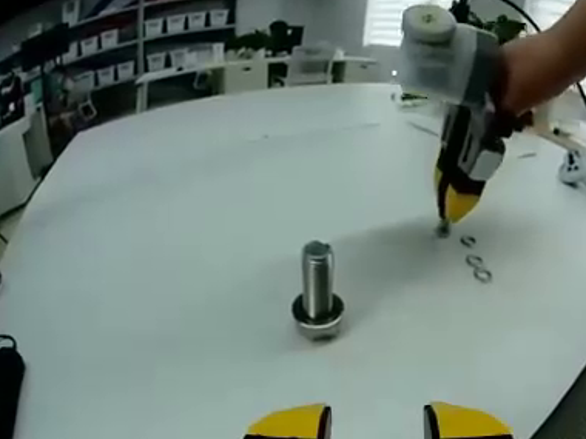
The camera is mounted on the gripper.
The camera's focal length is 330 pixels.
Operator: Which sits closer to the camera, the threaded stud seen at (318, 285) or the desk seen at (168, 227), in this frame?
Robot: threaded stud
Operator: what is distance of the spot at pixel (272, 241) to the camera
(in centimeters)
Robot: 32.0
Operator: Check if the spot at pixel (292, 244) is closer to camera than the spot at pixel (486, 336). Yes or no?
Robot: No
